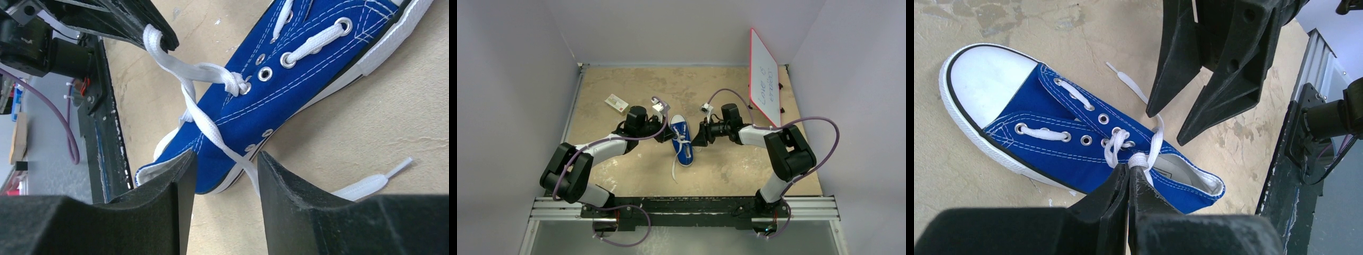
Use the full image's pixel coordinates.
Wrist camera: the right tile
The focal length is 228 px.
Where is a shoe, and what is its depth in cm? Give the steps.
Position in the image: (1067, 146)
Endpoints: (1051, 185), (1100, 100)
Apparent size = sqrt((1100 - 1051)^2 + (185 - 100)^2) = 98 px
Real size: about 8.4 cm
Distance from the camera = focal length * real size / apparent size = 228 * 8.4 / 98 = 19.5 cm
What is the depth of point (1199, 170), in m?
0.210
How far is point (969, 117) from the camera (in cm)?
16.5
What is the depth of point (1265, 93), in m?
0.414
